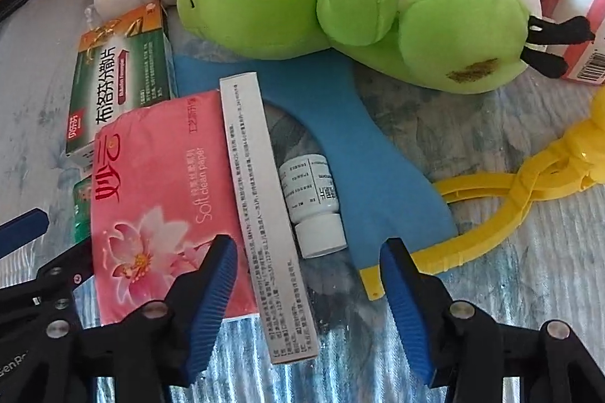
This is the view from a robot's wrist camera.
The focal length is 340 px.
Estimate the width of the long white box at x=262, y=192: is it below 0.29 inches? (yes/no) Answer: No.
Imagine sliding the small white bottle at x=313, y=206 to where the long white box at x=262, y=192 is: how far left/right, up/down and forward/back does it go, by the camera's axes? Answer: 0.8 inches to the left; 0.5 inches up; 1.7 inches back.
